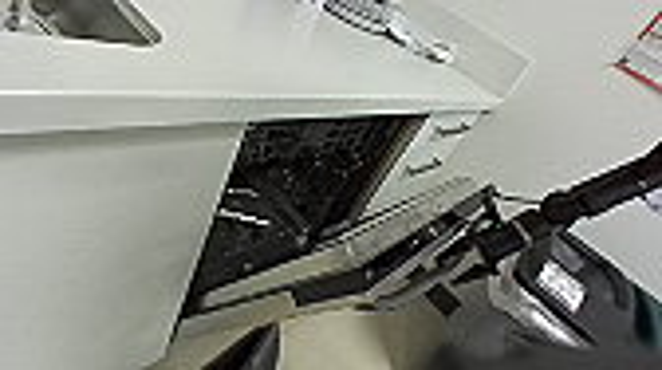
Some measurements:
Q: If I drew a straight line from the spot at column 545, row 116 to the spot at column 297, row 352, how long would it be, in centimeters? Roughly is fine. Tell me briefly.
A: Somewhere around 120 centimetres.
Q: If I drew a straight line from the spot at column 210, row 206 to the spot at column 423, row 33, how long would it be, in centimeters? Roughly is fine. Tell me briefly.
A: Somewhere around 108 centimetres.
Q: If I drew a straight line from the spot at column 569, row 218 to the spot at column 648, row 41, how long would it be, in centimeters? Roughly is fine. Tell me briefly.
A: Somewhere around 85 centimetres.
